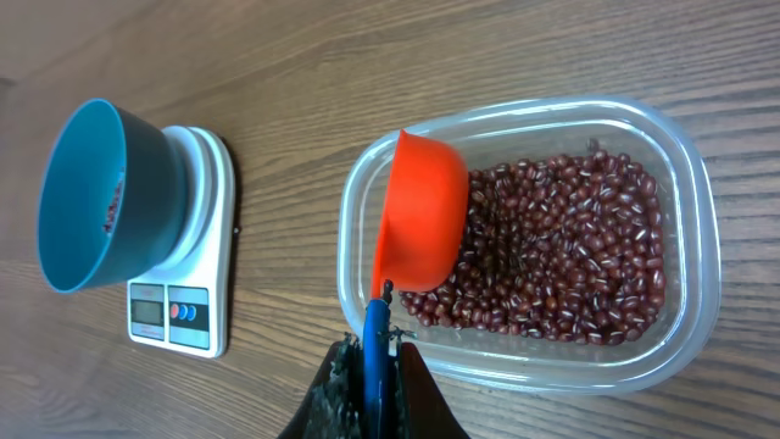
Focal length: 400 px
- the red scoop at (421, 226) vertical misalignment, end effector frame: 1 centimeter up
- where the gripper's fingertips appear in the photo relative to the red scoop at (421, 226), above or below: below
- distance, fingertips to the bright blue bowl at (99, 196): 44 centimeters
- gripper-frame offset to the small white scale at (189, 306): 19 centimeters to the left, 16 centimeters down and 23 centimeters forward
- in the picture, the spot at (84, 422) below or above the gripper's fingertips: below
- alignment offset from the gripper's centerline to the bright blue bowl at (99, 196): 30 centimeters to the left and 8 centimeters down
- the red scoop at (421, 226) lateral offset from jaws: 1 centimeter to the right
